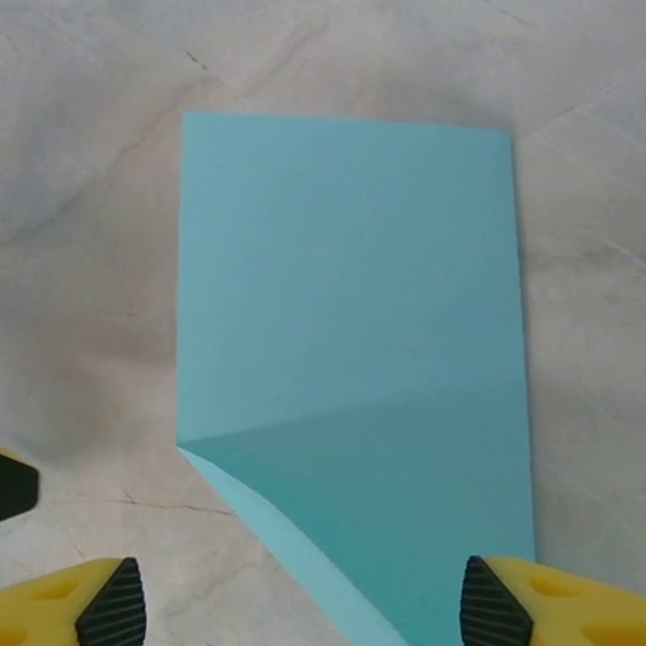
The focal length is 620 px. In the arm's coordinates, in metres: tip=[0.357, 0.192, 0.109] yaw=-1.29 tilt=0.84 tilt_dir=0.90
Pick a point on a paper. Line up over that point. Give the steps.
Paper: at (362, 340)
Going straight down, the gripper lands at: (460, 543)
Error right in the image ≈ -0.017 m
Error up in the image ≈ 0.052 m
Image right, in the arm's axes = (cos(yaw), sin(yaw)) = (cos(-1.29), sin(-1.29)) = (0.277, -0.961)
Image up, in the arm's axes = (-sin(yaw), cos(yaw)) = (0.961, 0.277)
Move = error right * image right + error up * image up = -0.017 * (0.277, -0.961) + 0.052 * (0.961, 0.277) = (0.045, 0.031) m
Target = tip + move = (0.357, 0.192) + (0.045, 0.031) = (0.402, 0.223) m
Length of the move = sqrt(0.045^2 + 0.031^2) = 0.055 m
Lined up to begin with (within 0.02 m)? 0.055 >= 0.02, so no
